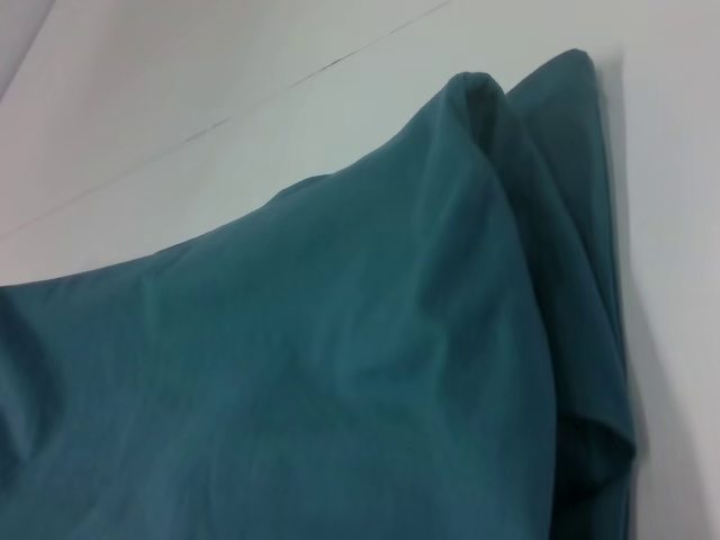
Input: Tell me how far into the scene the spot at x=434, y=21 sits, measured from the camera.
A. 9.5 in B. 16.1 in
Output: B. 16.1 in
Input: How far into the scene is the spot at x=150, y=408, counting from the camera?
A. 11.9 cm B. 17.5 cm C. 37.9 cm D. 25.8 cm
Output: C. 37.9 cm
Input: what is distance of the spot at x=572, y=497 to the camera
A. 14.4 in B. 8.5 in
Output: B. 8.5 in
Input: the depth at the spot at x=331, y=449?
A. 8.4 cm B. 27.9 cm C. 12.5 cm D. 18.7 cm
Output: B. 27.9 cm
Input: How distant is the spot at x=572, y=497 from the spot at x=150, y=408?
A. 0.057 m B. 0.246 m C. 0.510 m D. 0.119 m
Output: B. 0.246 m
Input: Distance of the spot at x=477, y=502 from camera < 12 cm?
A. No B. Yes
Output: A. No
